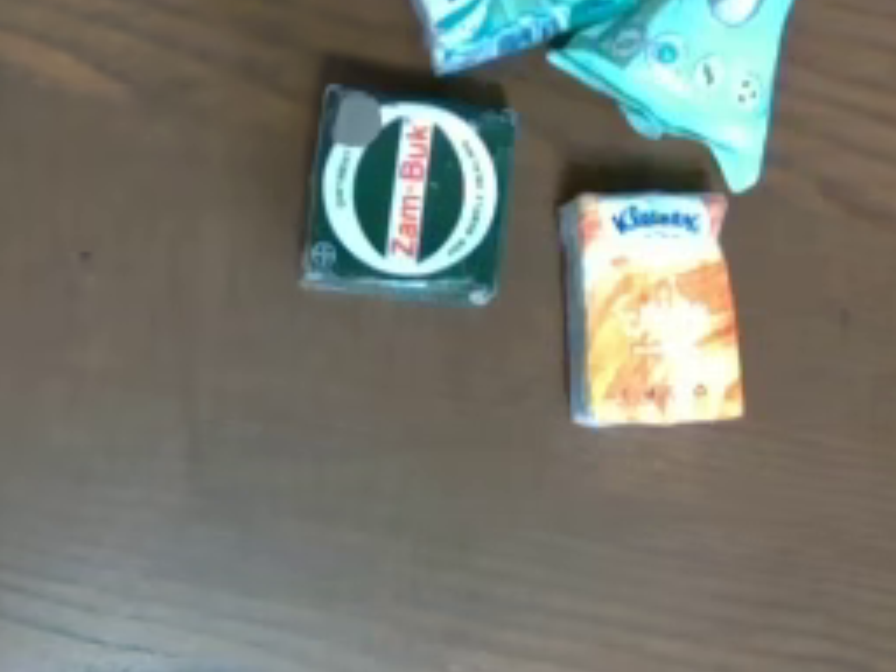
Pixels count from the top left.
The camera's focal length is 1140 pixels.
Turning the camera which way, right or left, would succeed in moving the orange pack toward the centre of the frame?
right
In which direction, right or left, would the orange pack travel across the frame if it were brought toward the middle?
left
